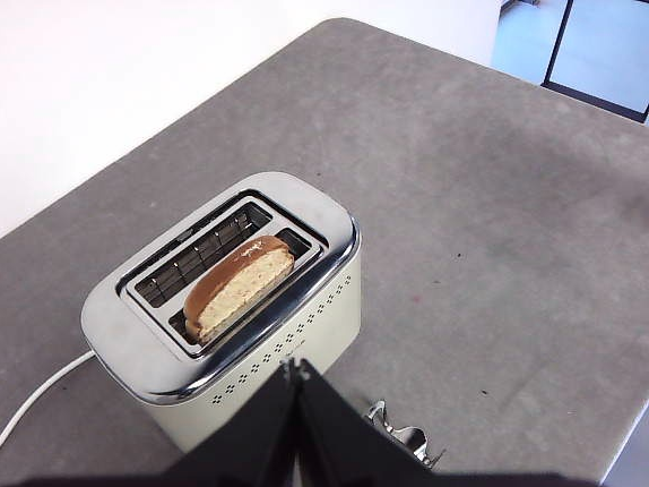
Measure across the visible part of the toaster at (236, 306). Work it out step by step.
Actual size ~ 24.5 cm
Edge pixels: (123, 384), (357, 224)
Size in the image = sqrt((357 - 123)**2 + (384 - 224)**2) = 283 px
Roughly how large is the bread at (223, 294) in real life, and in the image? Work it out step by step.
Actual size ~ 10.3 cm
Edge pixels: (186, 328), (283, 242)
Size in the image = sqrt((283 - 186)**2 + (328 - 242)**2) = 130 px
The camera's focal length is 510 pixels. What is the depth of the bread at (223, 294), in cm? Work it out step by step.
Depth = focal length * actual size / size in the image = 510 * 10.3 / 130 = 40.4 cm
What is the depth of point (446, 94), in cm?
86.5
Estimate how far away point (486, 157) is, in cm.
76.2
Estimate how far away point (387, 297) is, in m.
0.638
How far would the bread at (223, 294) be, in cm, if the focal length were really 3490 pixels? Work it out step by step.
Depth = focal length * actual size / size in the image = 3490 * 10.3 / 130 = 276.5 cm
